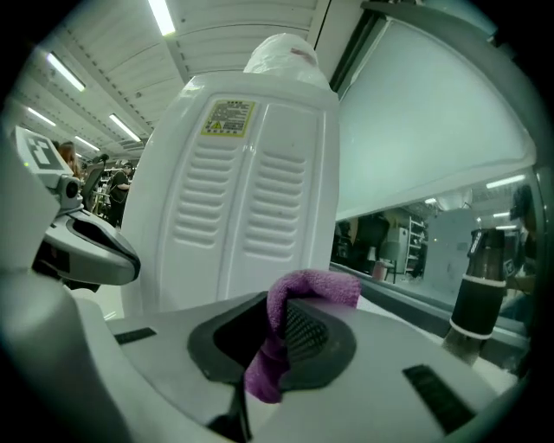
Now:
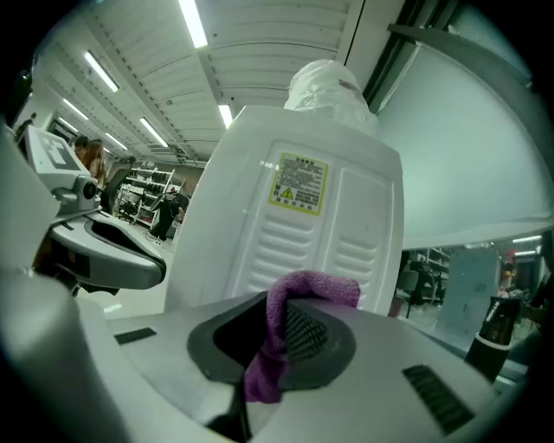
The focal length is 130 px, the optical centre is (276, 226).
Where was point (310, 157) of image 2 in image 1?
[240, 99]
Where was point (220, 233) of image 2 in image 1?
[162, 165]
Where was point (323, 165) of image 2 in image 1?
[250, 103]
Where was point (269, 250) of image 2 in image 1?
[199, 169]
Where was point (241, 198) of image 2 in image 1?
[180, 137]
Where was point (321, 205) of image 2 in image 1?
[245, 129]
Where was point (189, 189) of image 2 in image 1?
hidden
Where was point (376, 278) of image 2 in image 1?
[312, 190]
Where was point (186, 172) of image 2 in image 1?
hidden
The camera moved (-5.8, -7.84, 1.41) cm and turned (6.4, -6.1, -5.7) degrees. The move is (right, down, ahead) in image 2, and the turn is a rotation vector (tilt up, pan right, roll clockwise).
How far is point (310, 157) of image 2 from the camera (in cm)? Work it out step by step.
Match in image 1: (240, 99)
Lens distortion: too large to triangulate
Depth by eye ≈ 14.3 cm
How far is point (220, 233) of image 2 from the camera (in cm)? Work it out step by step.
Match in image 1: (162, 165)
Lens distortion: too large to triangulate
Depth by eye ≈ 12.7 cm
